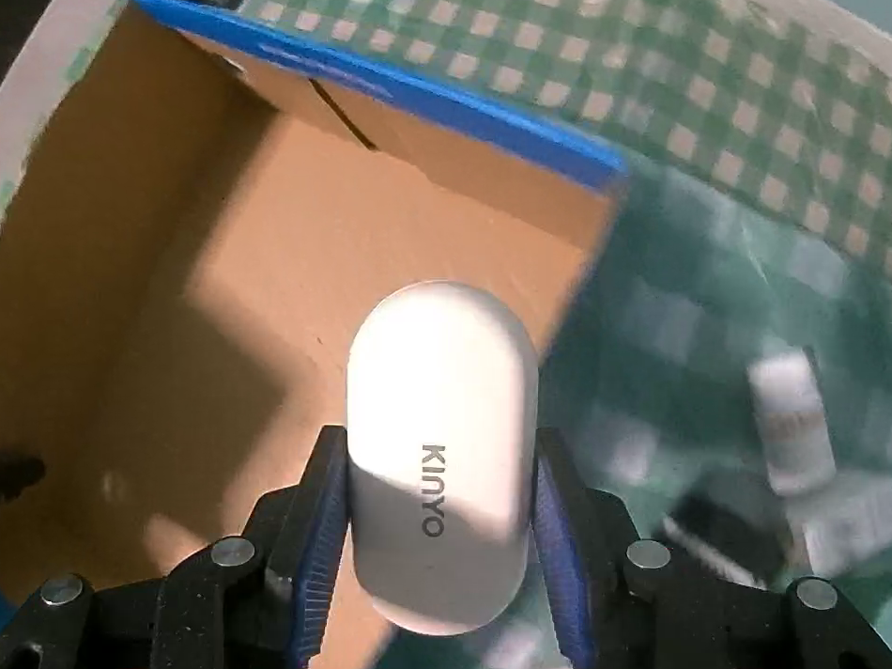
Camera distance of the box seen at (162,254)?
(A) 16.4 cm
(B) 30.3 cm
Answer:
B
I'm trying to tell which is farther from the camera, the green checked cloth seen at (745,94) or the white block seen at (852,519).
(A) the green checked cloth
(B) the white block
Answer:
A
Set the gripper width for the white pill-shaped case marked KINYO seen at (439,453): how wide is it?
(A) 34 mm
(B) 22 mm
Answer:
A
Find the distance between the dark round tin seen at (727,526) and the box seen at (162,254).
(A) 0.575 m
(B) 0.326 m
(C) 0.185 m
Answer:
B
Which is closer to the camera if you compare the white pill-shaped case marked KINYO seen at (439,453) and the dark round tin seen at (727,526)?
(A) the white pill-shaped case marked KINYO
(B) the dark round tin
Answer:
A
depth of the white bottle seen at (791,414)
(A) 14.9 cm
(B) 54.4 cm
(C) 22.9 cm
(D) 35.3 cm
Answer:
C
